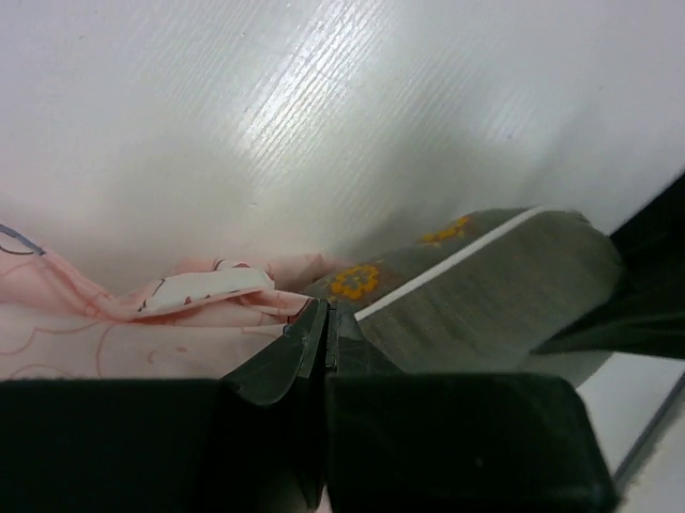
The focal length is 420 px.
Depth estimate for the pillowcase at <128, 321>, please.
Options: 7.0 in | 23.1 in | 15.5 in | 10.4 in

7.0 in

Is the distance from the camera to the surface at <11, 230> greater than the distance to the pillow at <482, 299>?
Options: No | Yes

Yes

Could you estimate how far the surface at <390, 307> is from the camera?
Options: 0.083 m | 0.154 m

0.154 m

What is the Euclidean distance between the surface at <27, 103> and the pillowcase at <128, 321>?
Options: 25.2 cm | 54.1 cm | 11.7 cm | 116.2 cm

11.7 cm

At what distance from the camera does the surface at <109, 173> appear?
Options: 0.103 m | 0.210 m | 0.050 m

0.210 m

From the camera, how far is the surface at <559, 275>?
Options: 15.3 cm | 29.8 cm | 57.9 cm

15.3 cm

